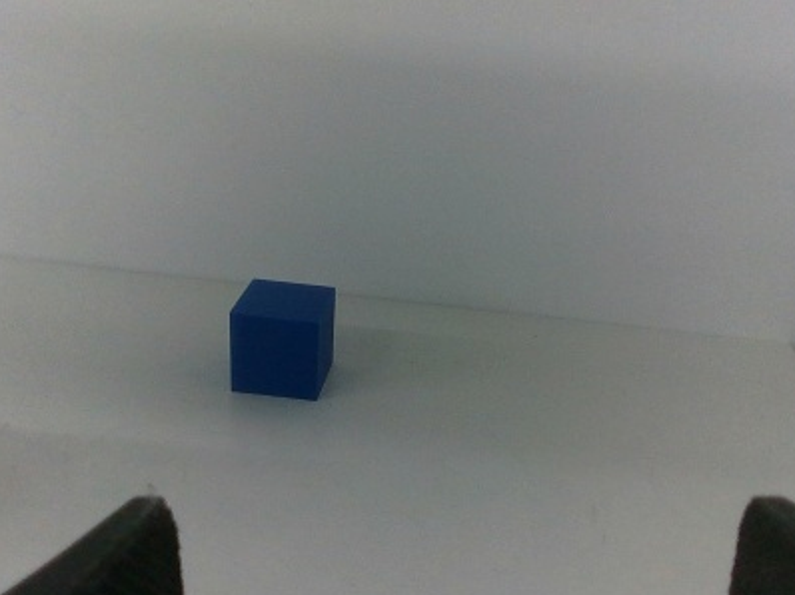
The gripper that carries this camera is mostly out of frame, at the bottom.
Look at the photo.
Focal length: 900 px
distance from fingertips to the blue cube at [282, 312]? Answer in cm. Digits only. 39.2
